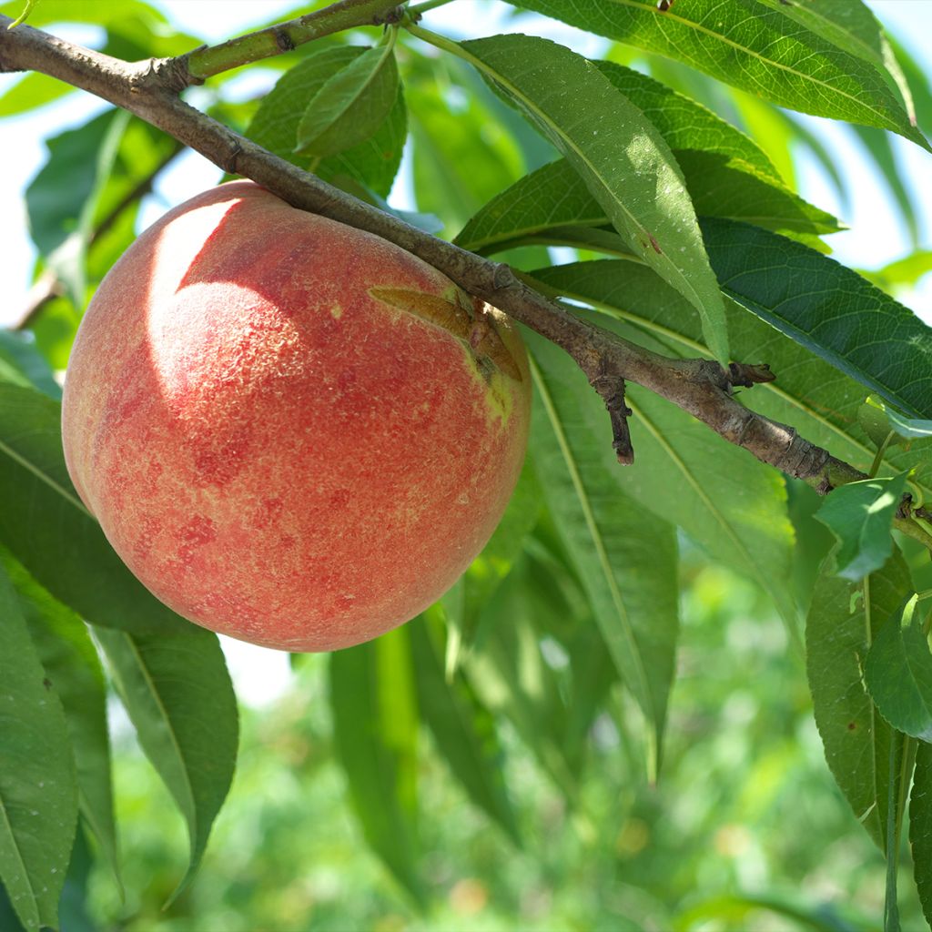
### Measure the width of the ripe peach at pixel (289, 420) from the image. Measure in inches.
3 in wide.

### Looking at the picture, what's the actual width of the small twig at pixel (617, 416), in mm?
Around 4 mm, I'd say.

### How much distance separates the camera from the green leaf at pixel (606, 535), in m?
About 0.37 m.

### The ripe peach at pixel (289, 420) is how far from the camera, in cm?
Looks like 26 cm.

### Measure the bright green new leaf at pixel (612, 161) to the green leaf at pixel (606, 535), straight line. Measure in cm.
Approximately 12 cm.

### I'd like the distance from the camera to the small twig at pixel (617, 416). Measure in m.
Somewhere near 0.27 m.

